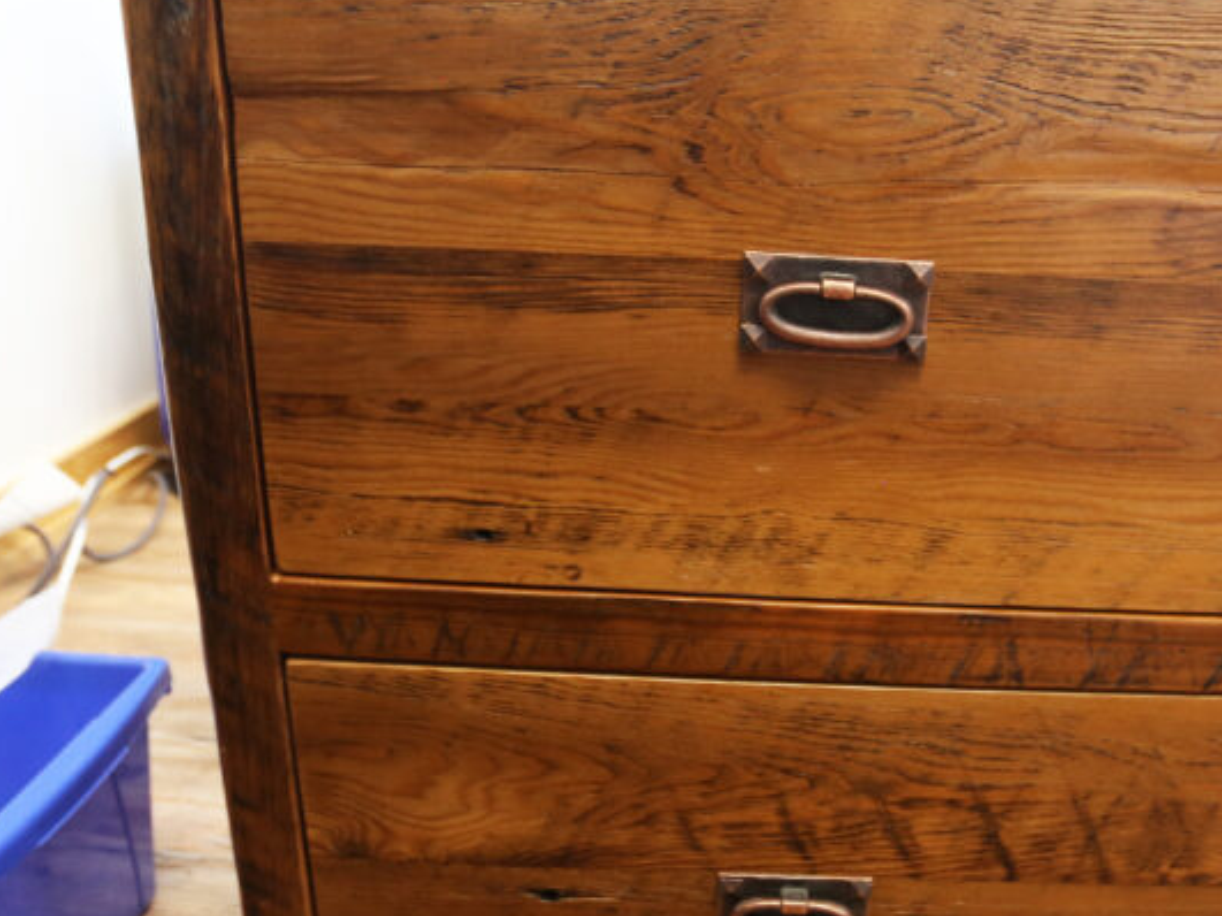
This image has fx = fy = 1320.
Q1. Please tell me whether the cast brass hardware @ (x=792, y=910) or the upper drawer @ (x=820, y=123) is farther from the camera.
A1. The cast brass hardware

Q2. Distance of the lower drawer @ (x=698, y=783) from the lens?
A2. 59.2 centimeters

